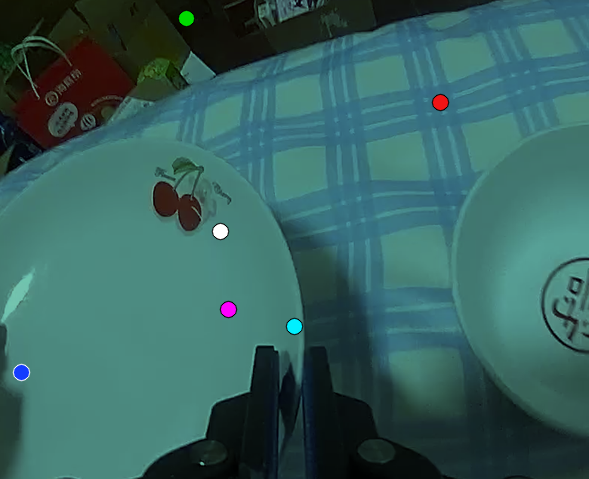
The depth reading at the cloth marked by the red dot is 23.1 centimetres.
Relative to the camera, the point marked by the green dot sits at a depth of 120.1 centimetres.
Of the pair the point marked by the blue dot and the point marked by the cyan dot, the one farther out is the point marked by the blue dot.
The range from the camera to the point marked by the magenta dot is 15.0 centimetres.
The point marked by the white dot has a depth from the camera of 15.9 centimetres.
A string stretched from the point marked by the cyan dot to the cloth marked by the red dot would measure 16.5 centimetres.
